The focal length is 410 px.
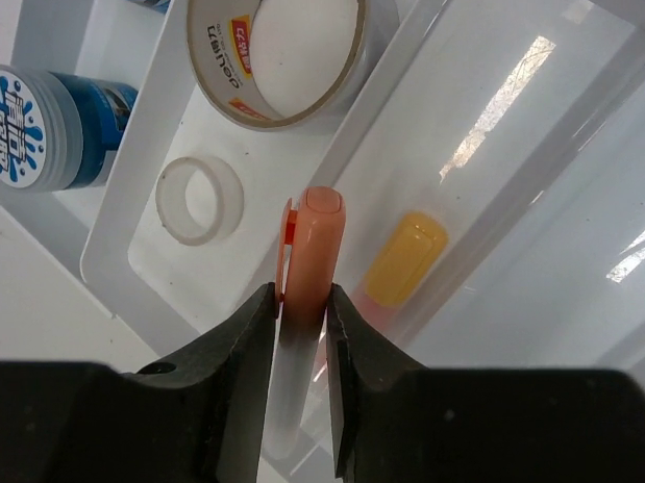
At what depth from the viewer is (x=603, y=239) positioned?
170 millimetres

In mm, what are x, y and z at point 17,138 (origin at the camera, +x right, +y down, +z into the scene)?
(-156, -53, 206)

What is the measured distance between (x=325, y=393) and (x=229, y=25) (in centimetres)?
20.4

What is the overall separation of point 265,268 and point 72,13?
199mm

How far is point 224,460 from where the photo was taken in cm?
6.9

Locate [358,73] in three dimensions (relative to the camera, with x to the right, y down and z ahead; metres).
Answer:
(0.015, -0.069, 0.169)

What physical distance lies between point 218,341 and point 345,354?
29 mm

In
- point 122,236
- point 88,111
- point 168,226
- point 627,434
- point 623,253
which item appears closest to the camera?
point 627,434

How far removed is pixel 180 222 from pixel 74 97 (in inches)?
3.34

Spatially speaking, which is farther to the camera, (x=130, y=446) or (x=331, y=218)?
(x=331, y=218)

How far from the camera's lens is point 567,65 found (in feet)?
0.53

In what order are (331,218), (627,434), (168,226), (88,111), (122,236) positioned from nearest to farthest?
(627,434)
(331,218)
(88,111)
(168,226)
(122,236)

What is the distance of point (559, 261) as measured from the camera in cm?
17.8

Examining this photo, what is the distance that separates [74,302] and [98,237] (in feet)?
0.37

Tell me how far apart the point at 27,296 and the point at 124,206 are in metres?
0.19

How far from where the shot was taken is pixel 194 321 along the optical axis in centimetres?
27.6

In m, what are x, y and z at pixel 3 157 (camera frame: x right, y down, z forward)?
(-0.170, -0.045, 0.214)

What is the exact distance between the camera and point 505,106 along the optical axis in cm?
17.4

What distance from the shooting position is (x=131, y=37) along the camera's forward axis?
0.25 metres

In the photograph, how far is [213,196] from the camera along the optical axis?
0.24 metres

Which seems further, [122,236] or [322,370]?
[122,236]

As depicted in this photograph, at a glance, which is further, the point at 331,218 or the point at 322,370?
the point at 322,370

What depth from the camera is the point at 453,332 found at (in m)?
0.20
